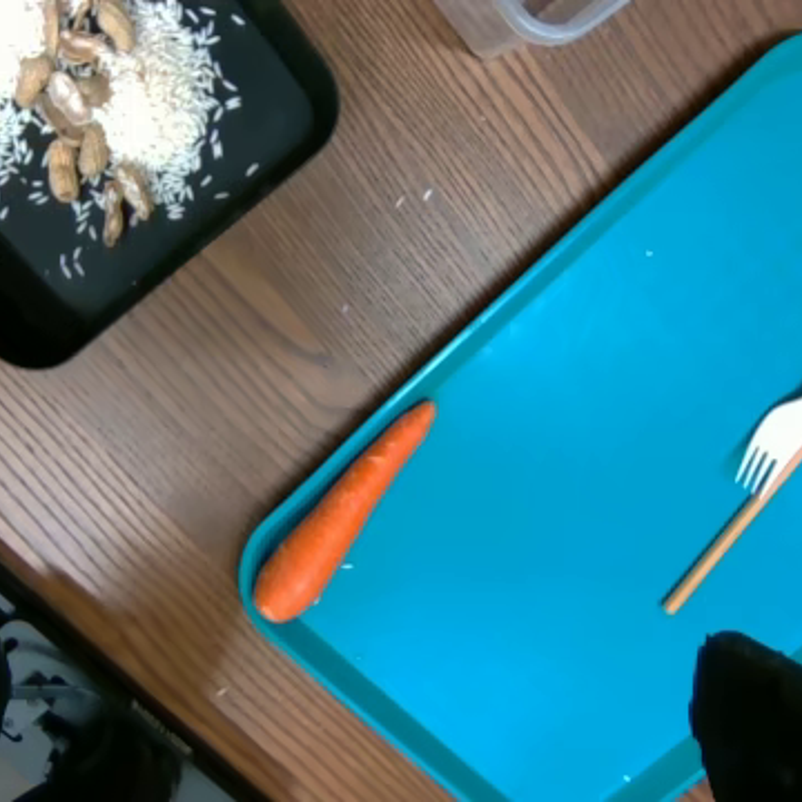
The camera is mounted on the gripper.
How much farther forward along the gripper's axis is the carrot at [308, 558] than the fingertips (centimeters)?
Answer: approximately 21.8 centimeters
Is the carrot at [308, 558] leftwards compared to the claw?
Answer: yes
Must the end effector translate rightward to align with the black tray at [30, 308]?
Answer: no
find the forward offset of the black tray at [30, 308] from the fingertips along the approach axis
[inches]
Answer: approximately 10.1 inches
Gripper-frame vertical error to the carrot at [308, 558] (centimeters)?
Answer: down by 15.5 centimeters
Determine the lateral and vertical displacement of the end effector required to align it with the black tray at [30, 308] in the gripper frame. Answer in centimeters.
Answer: left by 15.3 centimeters / down by 3.8 centimeters
